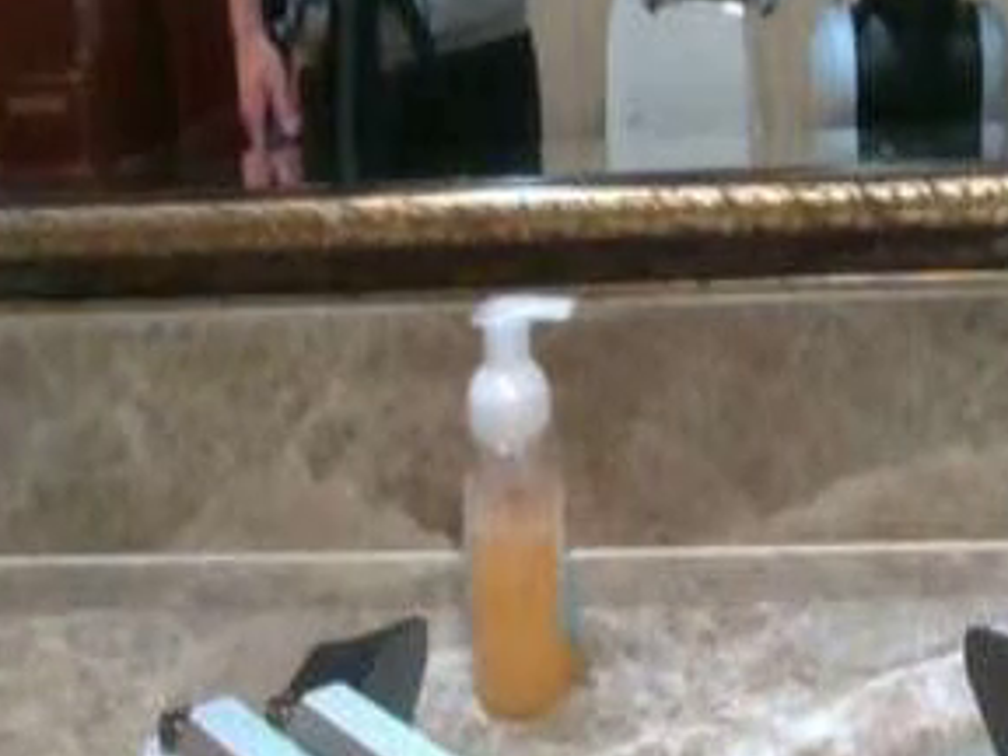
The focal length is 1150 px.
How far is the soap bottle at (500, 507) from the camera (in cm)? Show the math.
Real span ≈ 4.1 cm
Edges: (466, 508), (561, 507)
Apparent span = √((561 - 466)² + (508 - 507)²) = 95 px
Depth = focal length × real span / apparent span = 1150 × 4.1 / 95 = 49.6 cm
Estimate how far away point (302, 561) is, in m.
0.611
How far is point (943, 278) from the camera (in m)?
0.582
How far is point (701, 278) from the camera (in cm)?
58.6
